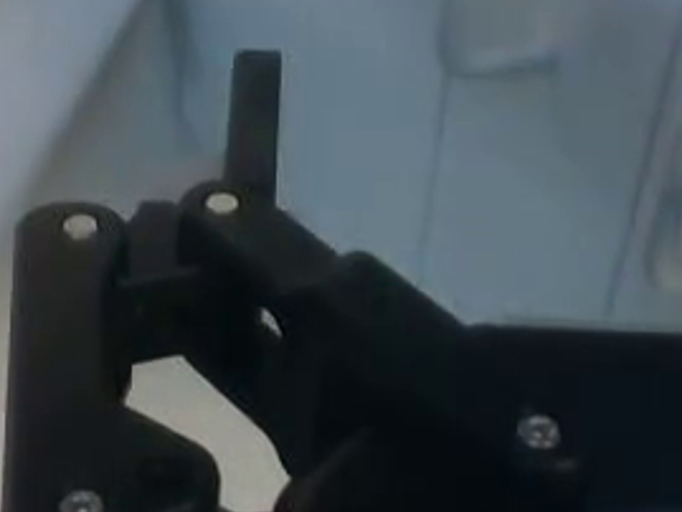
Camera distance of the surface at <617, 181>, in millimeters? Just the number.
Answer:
315
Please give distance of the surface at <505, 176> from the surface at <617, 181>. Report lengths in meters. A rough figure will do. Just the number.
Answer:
0.05
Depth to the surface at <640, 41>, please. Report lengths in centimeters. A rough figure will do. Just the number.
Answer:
30
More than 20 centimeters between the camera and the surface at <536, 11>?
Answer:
Yes
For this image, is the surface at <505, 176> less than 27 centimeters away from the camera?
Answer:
No
